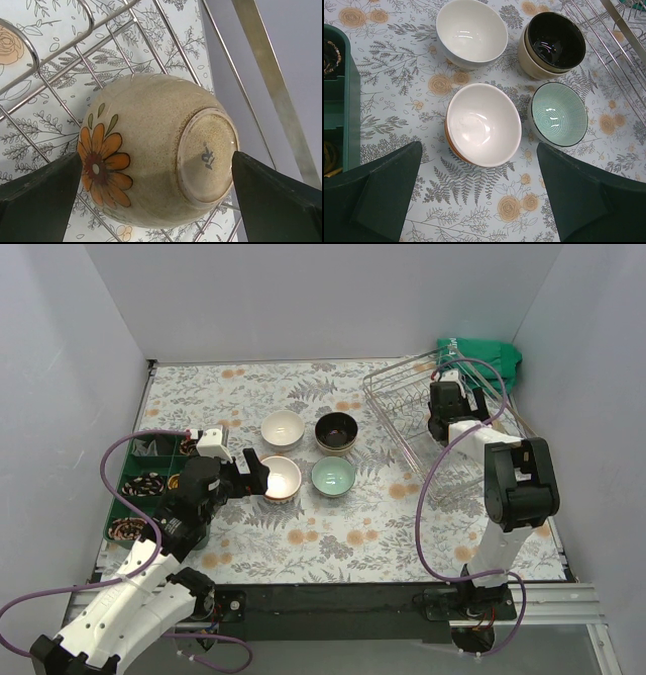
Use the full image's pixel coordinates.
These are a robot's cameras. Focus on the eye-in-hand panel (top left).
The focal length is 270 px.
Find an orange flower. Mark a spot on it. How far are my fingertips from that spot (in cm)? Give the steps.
Where the fingertips would meet: at (155, 158), depth ≈ 14.9 cm
Orange flower: at (115, 161), depth ≈ 14.1 cm
Ahead = object depth - fingertip depth = 14.1 - 14.9 = -0.8 cm
Right of the fingertips ≈ -2.1 cm
Down from the fingertips ≈ 0.1 cm
Total distance = √(ahead² + right² + down²) = √((-0.8)² + (-2.1)² + 0.1²) = 2.2 cm
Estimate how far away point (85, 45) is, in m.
0.208
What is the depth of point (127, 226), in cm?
23.3
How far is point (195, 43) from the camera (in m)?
0.289
